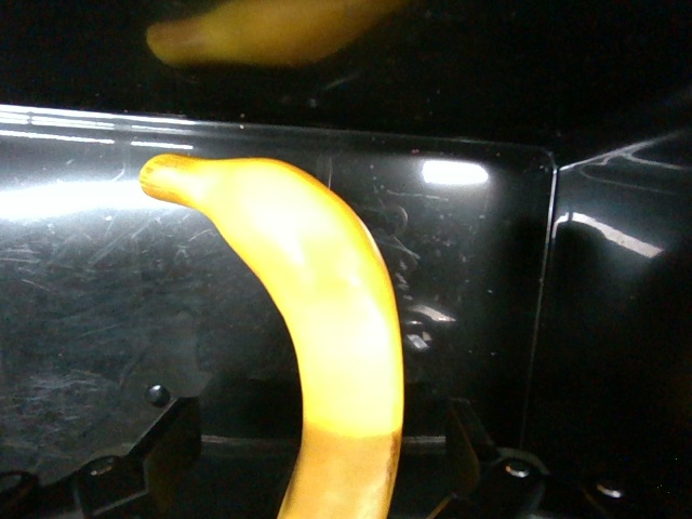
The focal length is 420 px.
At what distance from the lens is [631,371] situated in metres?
0.128

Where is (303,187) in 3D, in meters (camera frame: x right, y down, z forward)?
(-0.014, -0.024, 0.130)

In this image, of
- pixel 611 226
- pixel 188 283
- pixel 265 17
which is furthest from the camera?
pixel 188 283

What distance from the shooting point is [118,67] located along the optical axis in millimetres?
119

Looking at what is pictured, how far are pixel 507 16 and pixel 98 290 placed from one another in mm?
164

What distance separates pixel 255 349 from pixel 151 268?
0.051 meters

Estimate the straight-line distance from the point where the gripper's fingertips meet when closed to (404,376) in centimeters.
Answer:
3.7

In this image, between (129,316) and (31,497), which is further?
(129,316)

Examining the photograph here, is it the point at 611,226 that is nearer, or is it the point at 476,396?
the point at 611,226

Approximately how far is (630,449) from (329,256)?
0.110 m

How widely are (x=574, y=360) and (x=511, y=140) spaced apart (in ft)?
0.275

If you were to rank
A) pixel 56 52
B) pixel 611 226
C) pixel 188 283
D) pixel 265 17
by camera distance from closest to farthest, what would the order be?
pixel 265 17 → pixel 56 52 → pixel 611 226 → pixel 188 283

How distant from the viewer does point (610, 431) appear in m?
0.134

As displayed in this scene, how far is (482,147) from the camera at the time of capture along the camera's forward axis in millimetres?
159

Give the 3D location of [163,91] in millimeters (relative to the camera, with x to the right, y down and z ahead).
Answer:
(-60, -56, 135)

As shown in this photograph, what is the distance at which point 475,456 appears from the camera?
11.5 centimetres

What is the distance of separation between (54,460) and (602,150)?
239 millimetres

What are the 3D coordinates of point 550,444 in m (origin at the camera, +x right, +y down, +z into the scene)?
(0.077, 0.069, 0.159)

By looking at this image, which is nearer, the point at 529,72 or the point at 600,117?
the point at 529,72

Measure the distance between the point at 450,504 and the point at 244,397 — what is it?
103 millimetres

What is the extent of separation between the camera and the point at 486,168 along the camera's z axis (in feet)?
0.524

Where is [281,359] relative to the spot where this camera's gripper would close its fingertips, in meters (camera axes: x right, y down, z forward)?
(-0.017, -0.024, 0.002)

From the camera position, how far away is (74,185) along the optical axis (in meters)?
0.159

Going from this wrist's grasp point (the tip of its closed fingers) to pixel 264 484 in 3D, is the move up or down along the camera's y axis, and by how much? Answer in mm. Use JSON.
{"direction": "down", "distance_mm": 29}

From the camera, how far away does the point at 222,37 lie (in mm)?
96

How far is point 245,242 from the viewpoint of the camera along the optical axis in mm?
134

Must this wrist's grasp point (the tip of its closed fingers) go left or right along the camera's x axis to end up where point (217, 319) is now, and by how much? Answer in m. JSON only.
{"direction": "left", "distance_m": 0.041}
